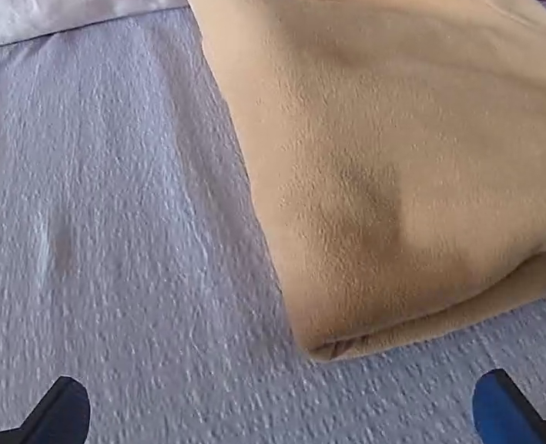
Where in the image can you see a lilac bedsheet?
(53, 243)
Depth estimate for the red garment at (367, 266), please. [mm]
This photo doesn't show any red garment.
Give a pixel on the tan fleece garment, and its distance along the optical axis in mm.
(438, 151), 150 millimetres
